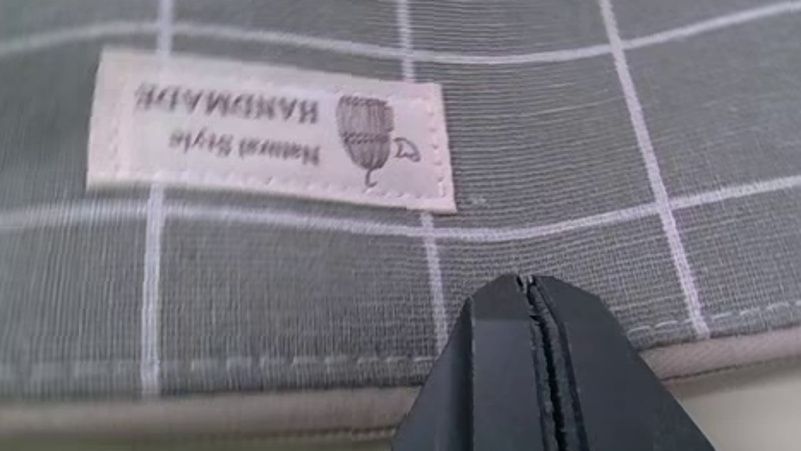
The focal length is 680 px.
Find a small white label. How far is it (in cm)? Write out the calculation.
Location: (264, 129)
Endpoints: (91, 116), (449, 144)
Apparent size = √((449 − 91)² + (144 − 116)²) = 359 px
True size ≈ 5.3 cm
Depth = focal length × true size ÷ apparent size = 680 × 5.3 ÷ 359 = 10.0 cm
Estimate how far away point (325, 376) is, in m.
0.09
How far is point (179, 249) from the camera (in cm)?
9.1
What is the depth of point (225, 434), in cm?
9.0
